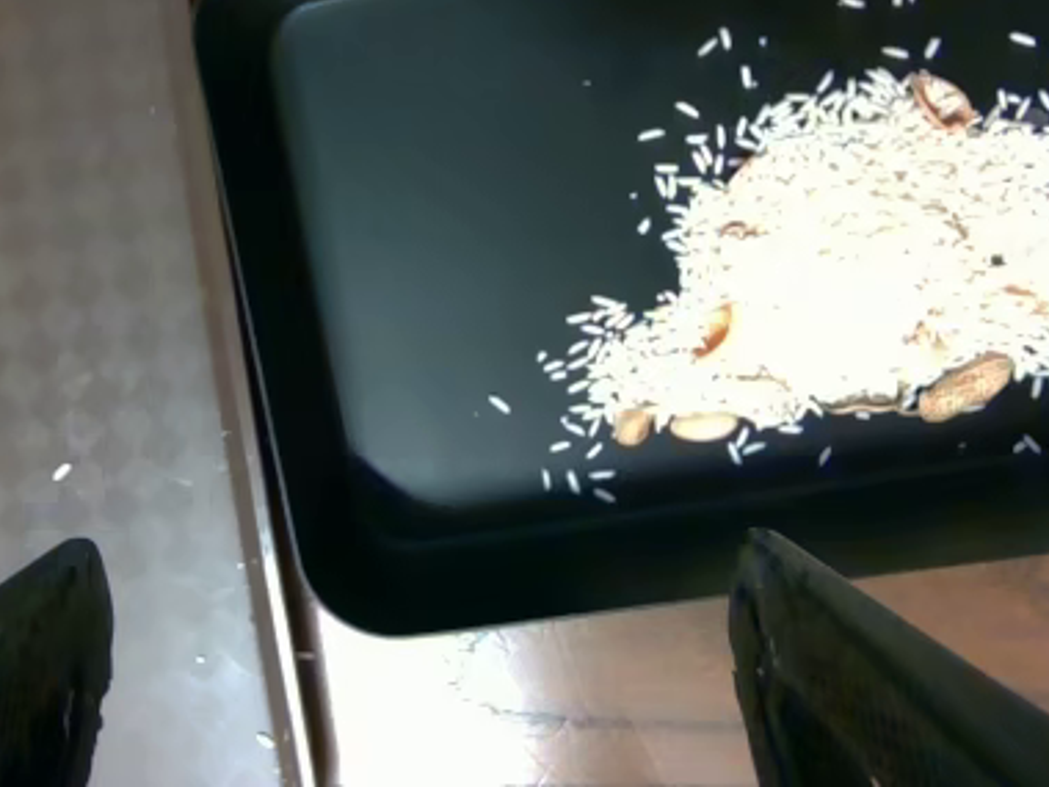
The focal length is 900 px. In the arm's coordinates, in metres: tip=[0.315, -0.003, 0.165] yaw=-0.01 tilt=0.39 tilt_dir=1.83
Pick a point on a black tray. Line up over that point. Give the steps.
Black tray: pixel (451, 37)
Going straight down, the gripper lands at: (469, 372)
Offset right in the image ~ -0.006 m
Offset up in the image ~ 0.098 m
Image right, in the arm's axes = (cos(yaw), sin(yaw)) = (cos(-0.01), sin(-0.01)) = (1.000, -0.010)
Image up, in the arm's axes = (-sin(yaw), cos(yaw)) = (0.010, 1.000)
Move = offset right * image right + offset up * image up = -0.006 * (1.000, -0.010) + 0.098 * (0.010, 1.000) = (-0.005, 0.098) m
New position = tip + move = (0.315, -0.003) + (-0.005, 0.098) = (0.310, 0.095) m
Length of the move = sqrt((-0.005)**2 + 0.098**2) = 0.098 m
Already lined up (within 0.02 m)? 0.098 >= 0.02, so no
